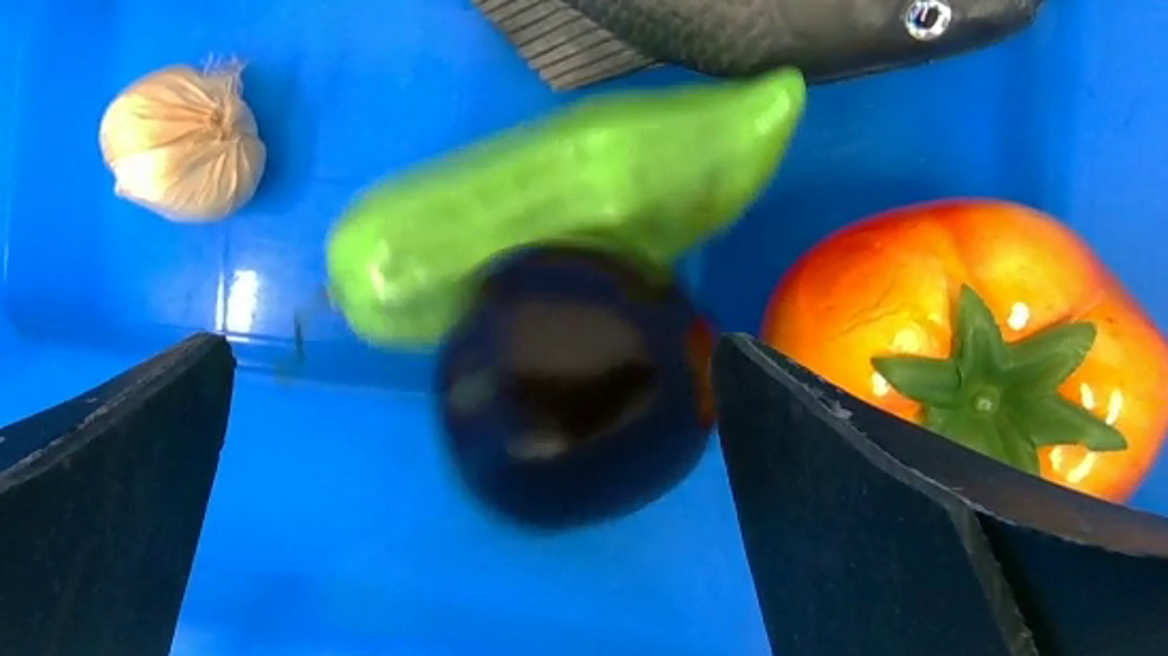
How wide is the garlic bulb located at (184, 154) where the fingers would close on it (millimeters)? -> That'd be about 41 millimeters.
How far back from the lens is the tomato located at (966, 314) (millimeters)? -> Approximately 168 millimeters.
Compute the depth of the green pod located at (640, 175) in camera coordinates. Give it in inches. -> 7.2 inches.
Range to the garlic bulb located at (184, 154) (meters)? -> 0.233 meters or so.
